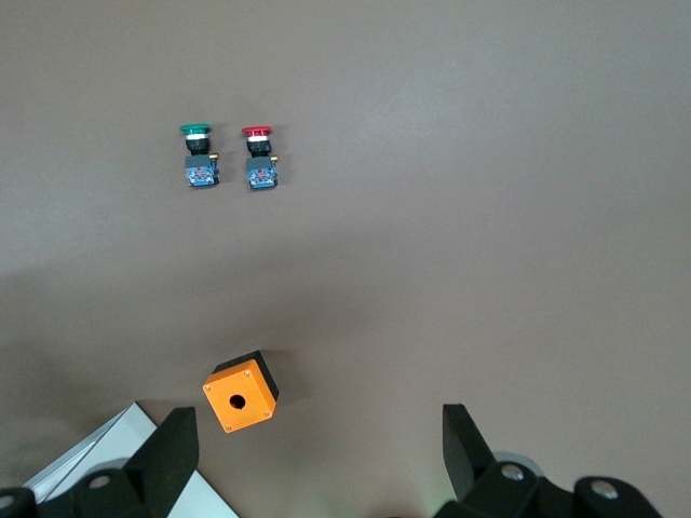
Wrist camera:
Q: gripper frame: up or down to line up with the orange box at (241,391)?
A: Down.
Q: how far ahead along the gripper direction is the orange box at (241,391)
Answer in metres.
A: 0.391 m.
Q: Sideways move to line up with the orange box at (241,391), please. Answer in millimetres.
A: Left by 131 mm.
